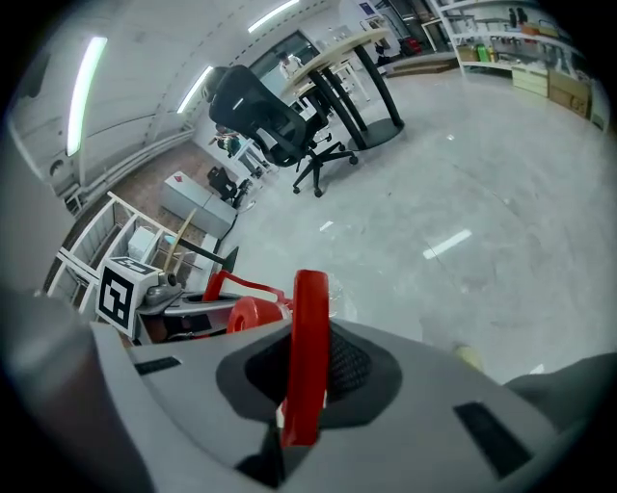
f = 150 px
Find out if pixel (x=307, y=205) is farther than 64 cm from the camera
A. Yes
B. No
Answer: A
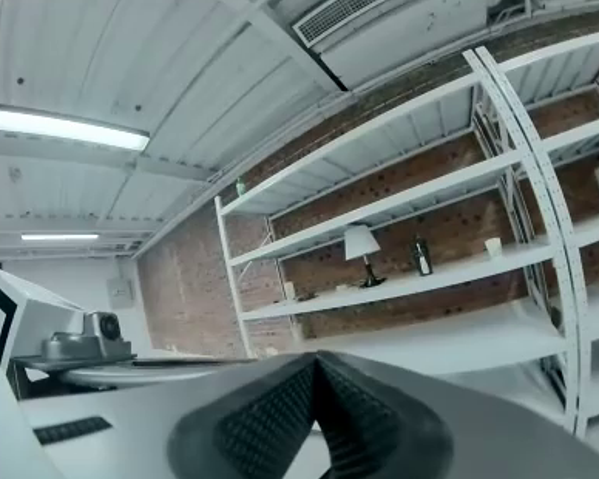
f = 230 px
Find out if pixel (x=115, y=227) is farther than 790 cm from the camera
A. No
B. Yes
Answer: A
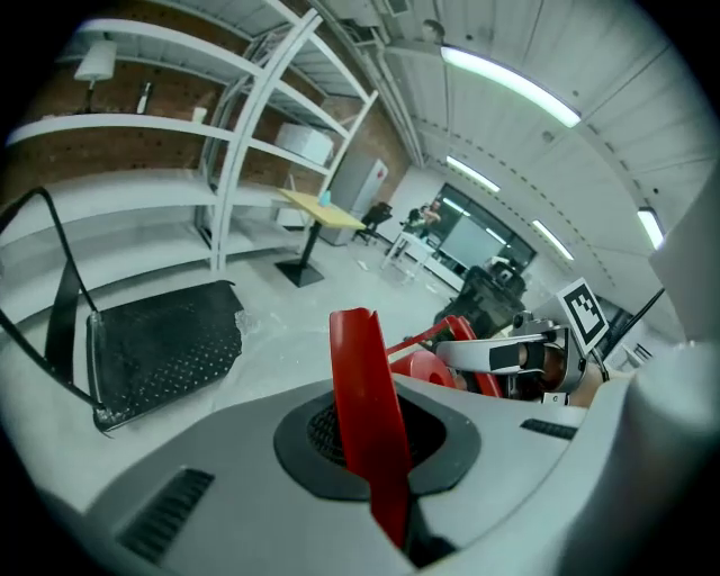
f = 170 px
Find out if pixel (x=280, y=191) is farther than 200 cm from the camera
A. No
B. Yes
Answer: A
